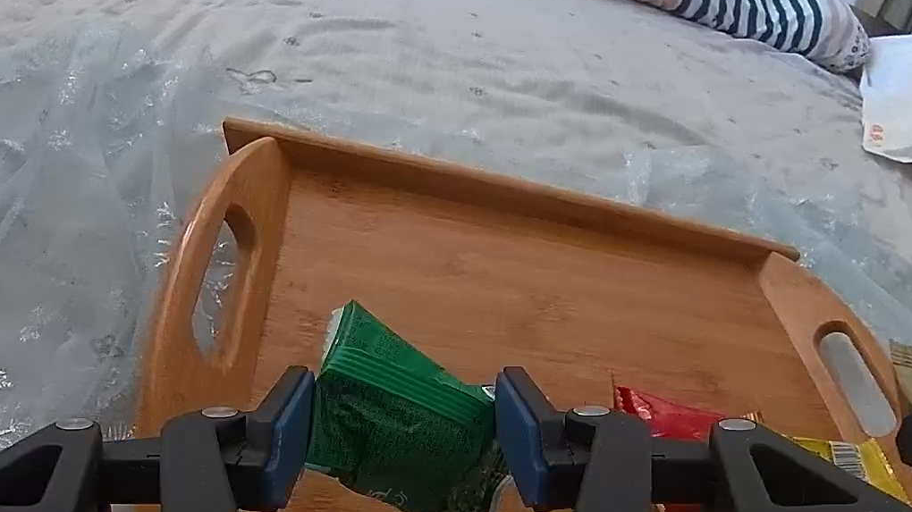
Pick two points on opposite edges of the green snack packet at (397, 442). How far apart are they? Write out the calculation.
True size ≈ 3.4 cm
Edges: (369, 495), (440, 366)
Size in pixels = sqrt((440 - 369)^2 + (495 - 366)^2) = 147 px
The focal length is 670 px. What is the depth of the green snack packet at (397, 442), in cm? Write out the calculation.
Distance = focal length * true size / size in pixels = 670 * 3.4 / 147 = 15.5 cm
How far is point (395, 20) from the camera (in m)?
0.621
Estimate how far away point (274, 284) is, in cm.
28.1
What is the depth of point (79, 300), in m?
0.235
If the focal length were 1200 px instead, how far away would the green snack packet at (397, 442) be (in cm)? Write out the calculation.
Distance = focal length * true size / size in pixels = 1200 * 3.4 / 147 = 27.8 cm
